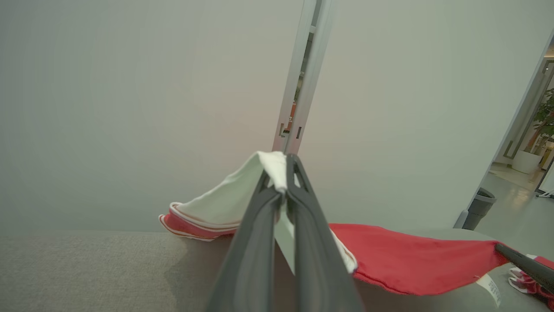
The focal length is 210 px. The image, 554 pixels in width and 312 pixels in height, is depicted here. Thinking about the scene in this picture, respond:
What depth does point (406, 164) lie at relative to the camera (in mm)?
752

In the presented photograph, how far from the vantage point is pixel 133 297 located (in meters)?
0.204

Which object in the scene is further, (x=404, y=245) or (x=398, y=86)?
(x=398, y=86)

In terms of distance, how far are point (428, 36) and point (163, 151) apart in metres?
0.799

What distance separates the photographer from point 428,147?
76.1 cm

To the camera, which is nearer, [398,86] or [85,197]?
[85,197]

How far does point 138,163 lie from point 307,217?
53.5cm

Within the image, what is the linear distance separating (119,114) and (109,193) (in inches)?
7.81

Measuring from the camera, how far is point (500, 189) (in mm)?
2520

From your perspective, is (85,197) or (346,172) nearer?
(85,197)

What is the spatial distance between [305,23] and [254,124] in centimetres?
26.9

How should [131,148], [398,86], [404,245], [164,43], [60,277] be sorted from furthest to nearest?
1. [398,86]
2. [131,148]
3. [164,43]
4. [404,245]
5. [60,277]

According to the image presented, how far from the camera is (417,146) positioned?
741 millimetres

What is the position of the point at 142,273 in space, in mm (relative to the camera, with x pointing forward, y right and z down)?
(233, -154, 142)

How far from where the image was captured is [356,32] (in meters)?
0.537

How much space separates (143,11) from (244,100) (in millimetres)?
258

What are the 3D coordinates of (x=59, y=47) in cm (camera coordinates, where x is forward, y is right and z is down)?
(36.9, -41.0, -19.1)

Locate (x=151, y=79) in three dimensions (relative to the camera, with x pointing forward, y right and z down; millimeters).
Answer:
(438, -265, -147)

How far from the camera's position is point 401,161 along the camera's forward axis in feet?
2.429

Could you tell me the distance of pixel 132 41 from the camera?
1.323ft

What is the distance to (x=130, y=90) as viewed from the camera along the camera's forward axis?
1.423ft

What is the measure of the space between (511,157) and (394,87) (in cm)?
463.4

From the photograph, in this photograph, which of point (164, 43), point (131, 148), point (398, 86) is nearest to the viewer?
point (164, 43)
